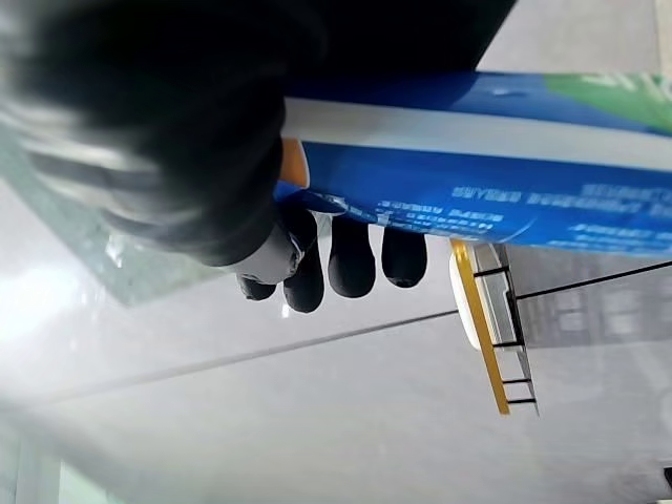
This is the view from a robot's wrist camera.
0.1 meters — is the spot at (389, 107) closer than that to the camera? yep
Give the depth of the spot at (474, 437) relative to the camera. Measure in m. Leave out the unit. 0.661
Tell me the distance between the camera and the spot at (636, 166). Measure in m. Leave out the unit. 0.068
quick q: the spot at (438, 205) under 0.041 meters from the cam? nope
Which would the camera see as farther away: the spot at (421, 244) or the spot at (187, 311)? spot at (187, 311)
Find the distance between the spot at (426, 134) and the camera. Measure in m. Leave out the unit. 0.075
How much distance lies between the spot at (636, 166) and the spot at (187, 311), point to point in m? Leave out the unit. 0.632
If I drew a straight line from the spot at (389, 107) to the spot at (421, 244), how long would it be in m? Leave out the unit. 0.054
